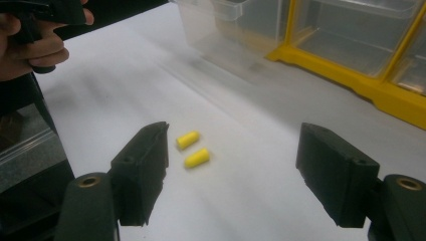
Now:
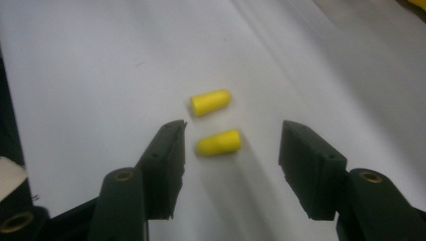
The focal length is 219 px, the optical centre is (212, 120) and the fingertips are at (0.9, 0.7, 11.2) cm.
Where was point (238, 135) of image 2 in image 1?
[207, 150]
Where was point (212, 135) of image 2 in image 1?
[192, 156]
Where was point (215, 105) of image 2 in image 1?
[191, 139]
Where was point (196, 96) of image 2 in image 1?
[178, 137]
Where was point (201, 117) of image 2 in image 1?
[184, 149]
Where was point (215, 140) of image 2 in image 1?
[193, 156]
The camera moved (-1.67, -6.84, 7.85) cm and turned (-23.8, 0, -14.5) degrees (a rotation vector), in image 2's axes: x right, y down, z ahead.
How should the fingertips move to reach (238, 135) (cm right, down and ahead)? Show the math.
Same point in image 1: (207, 150)
Lens distortion: small
Without the rotation = (207, 150) rotated by (23.8, 0, 14.5) degrees = (211, 56)
Parallax in y = 56 - 135 = -79 px
Pixels from centre = 56 - 120 = -64 px
Depth = (focal length × move down - pixels from centre × move ahead) / parallax = (219 × (-6.84) - (-64) × 7.85) / (-79) = (-1497.96 - (-502.4)) / (-79) = -995.56 / (-79) = 12.6 cm
Right of the camera = (x - centre x) × depth / focal length = (238 - 212) × 12.6 / 219 = 1.5 cm
Down from the camera = (y - centre y) × depth / focal length = (135 - 120) × 12.6 / 219 = 0.9 cm
Offset = (right, down, depth) - fingertips = (1.5, 0.9, 12.6) - (0.9, 0.7, 11.2) = (0.6, 0.2, 1.4) cm
Between the fingers? maybe
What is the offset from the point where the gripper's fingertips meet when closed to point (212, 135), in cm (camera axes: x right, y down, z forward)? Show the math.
Same point in image 1: (192, 156)
Lens distortion: small
Without the rotation = (192, 156) rotated by (23.8, 0, 14.5) degrees = (195, 58)
Parallax in y = 58 - 135 = -77 px
Pixels from centre = 58 - 120 = -62 px
Depth = (focal length × move down - pixels from centre × move ahead) / parallax = (219 × (-6.84) - (-62) × 7.85) / (-77) = (-1497.96 - (-486.7)) / (-77) = -1011.26 / (-77) = 13.1 cm
Right of the camera = (x - centre x) × depth / focal length = (212 - 212) × 13.1 / 219 = 0.0 cm
Down from the camera = (y - centre y) × depth / focal length = (135 - 120) × 13.1 / 219 = 0.9 cm
Offset = (right, down, depth) - fingertips = (0.0, 0.9, 13.1) - (0.9, 0.7, 11.2) = (-0.9, 0.2, 1.9) cm
Between the fingers? no
